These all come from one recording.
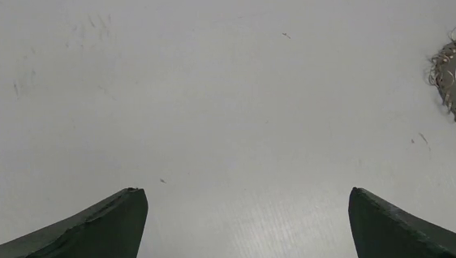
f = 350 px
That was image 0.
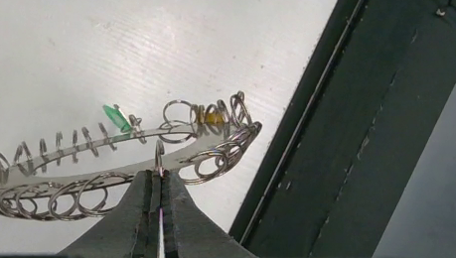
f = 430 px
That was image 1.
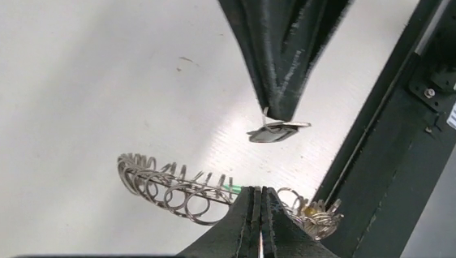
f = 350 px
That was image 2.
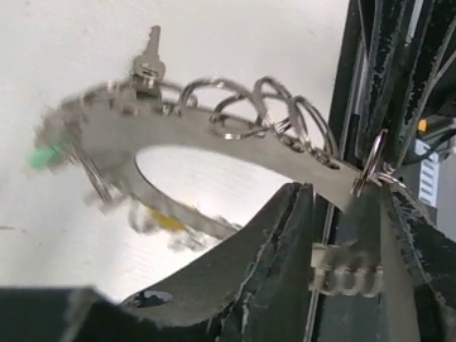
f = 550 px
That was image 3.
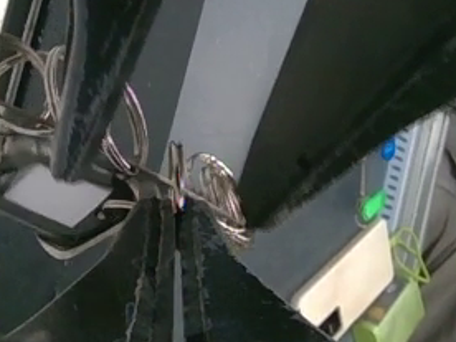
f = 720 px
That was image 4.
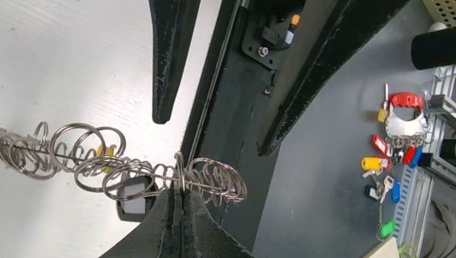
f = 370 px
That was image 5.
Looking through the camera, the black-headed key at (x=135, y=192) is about 160mm away.
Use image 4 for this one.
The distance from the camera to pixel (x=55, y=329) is 80mm.
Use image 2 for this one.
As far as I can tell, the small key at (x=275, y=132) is 197mm from the camera.
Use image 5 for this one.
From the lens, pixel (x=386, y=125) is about 719mm away.
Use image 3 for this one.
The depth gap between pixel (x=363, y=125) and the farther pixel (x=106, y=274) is 271mm.
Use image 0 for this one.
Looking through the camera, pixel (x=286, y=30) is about 450mm away.
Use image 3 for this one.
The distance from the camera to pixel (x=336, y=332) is 488mm.
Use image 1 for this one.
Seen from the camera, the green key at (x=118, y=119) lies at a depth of 386mm.
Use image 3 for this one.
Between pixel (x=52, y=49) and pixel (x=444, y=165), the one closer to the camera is pixel (x=52, y=49).
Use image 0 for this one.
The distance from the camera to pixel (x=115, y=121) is 403mm.
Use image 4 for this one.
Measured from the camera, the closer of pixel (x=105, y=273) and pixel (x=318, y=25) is pixel (x=105, y=273).
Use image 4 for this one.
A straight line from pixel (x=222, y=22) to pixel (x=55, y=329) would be 505mm long.
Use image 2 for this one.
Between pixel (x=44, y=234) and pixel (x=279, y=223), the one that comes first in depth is pixel (x=279, y=223).
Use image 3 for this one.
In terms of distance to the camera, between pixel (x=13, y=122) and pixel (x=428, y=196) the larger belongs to pixel (x=428, y=196).
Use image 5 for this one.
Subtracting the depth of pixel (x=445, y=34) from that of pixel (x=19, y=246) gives -409mm.
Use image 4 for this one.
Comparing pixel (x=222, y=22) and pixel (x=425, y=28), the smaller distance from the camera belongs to pixel (x=425, y=28).
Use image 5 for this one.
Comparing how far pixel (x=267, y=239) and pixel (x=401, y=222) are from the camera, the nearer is pixel (x=267, y=239).
